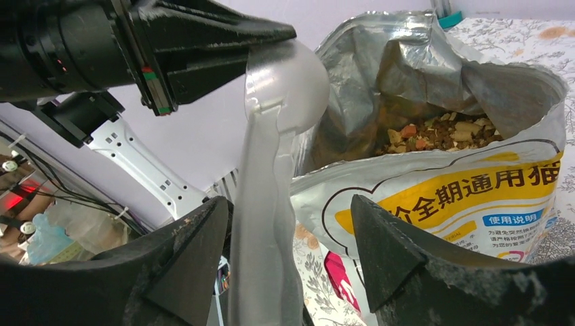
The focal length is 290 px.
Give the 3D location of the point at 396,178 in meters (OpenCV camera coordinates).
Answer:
(0.067, 0.008, 0.185)

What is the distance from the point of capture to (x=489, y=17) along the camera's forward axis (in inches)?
27.62

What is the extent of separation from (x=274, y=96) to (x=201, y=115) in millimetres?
617

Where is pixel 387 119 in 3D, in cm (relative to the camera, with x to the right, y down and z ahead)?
(12.1, -5.9, 36.5)

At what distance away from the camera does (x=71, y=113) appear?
1.333 feet

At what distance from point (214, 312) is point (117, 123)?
0.350 meters

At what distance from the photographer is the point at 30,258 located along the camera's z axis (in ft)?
2.813

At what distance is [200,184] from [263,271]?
750 mm

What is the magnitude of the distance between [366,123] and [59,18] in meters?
0.271

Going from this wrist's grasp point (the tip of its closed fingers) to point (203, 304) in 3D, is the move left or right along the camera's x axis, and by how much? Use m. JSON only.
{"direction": "left", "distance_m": 0.032}

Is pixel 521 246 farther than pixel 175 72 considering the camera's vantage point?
Yes

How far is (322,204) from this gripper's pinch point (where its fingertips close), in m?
0.052

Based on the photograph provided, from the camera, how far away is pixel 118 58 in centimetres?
17.7

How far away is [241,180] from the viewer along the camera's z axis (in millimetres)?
133

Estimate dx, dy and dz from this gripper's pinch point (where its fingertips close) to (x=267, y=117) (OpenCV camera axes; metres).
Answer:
(-0.012, -0.045, 0.010)

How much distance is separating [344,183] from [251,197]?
81 millimetres

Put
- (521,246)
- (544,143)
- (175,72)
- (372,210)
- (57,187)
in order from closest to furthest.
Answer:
(372,210)
(544,143)
(175,72)
(521,246)
(57,187)

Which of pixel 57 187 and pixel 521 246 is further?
pixel 57 187

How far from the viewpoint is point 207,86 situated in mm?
178

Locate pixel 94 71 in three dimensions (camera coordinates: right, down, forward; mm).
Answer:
(-122, -59, 181)

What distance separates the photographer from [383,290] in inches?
3.86

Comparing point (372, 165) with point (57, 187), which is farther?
point (57, 187)

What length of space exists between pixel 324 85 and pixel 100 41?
5.31 inches

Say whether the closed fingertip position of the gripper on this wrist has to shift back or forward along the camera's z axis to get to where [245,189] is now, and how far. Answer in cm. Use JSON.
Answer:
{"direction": "back", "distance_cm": 2.0}

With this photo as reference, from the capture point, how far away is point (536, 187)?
0.560 feet

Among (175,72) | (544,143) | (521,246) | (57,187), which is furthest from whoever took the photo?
(57,187)

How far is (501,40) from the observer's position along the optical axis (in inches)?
24.39
